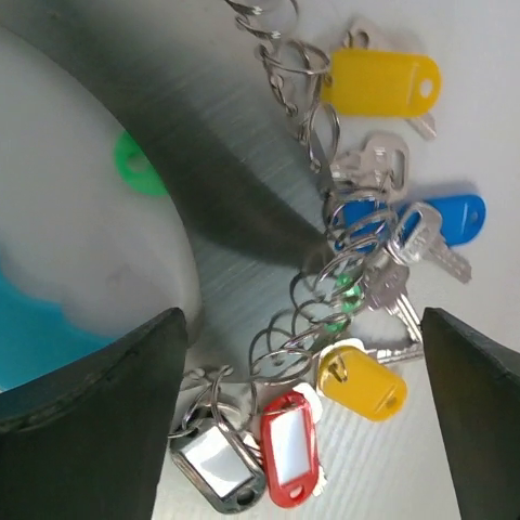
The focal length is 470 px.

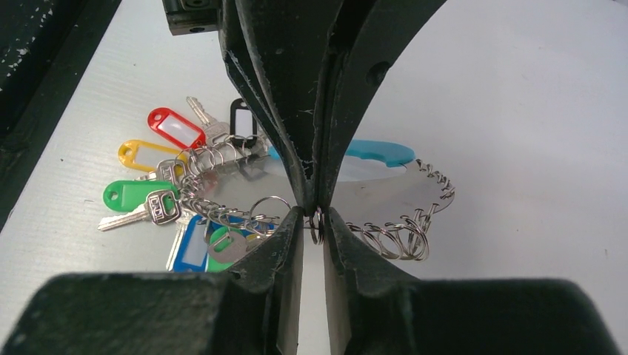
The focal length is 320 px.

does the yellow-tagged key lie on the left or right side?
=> Left.
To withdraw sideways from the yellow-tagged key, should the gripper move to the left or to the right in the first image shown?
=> Left.
